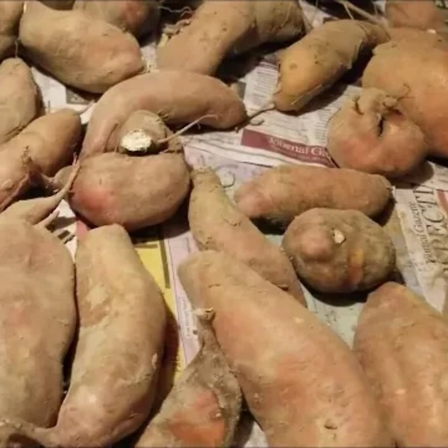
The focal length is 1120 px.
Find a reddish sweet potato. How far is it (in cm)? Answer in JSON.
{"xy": [284, 359], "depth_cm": 73.7}
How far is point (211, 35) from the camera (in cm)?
96.6
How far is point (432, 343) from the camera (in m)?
0.74
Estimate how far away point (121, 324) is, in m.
0.75
